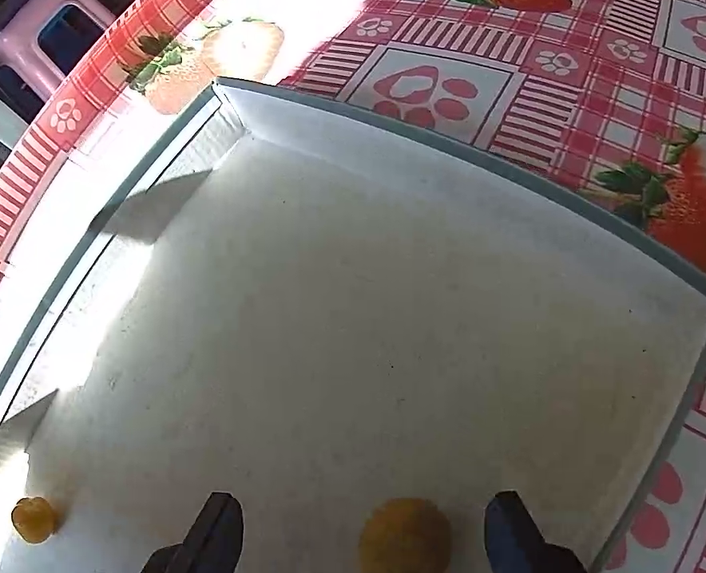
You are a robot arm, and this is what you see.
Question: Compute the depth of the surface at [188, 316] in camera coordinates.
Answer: 184 mm.

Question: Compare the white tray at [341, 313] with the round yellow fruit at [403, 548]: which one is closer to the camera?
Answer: That would be the round yellow fruit.

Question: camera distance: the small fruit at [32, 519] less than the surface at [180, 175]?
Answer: Yes

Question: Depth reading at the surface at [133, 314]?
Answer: It's 193 mm away.

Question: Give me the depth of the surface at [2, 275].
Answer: About 204 mm from the camera.

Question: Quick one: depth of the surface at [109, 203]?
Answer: About 182 mm.

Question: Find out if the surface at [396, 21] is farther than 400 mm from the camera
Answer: No

